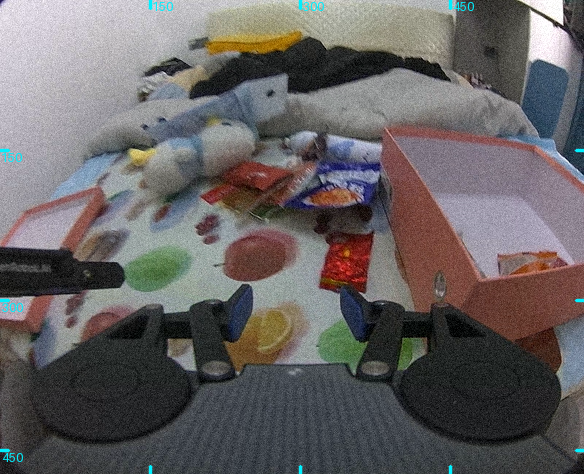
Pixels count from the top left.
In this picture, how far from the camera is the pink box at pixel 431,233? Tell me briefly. 22.3 centimetres from the camera.
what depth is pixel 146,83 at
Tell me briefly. About 146.9 centimetres from the camera.
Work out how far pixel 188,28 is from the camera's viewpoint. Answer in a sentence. It's about 156.9 centimetres away.
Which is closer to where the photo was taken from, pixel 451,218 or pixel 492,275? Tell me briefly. Pixel 492,275, I think.
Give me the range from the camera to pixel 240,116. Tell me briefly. Maybe 51.2 centimetres.
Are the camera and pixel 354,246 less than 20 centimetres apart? No.
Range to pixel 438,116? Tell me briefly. Around 56.4 centimetres.
